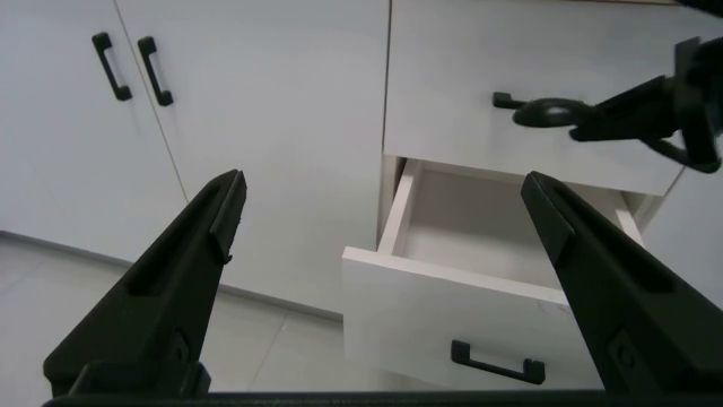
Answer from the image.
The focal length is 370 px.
### Guess how far the surface at (x=525, y=353) is from the lens. Report lengths in centimeters. Return JSON.
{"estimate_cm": 41.4}

### Guess how far the surface at (x=619, y=279) is from the lens. Report lengths in centimeters. Return JSON.
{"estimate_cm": 8.3}

### Guess how far the surface at (x=9, y=43) is from the lens. Report lengths in centimeters. Return JSON.
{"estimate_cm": 59.9}

### Guess how far the surface at (x=514, y=20) is from the lens. Report lengths in centimeters. Return JSON.
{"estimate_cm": 40.1}

### Guess how far the surface at (x=263, y=364) is from the lens. Report lengths in centimeters. Return JSON.
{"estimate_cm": 84.9}

### Guess how far the surface at (x=688, y=232) is from the lens. Report lengths in centimeters. Return JSON.
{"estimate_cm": 49.9}

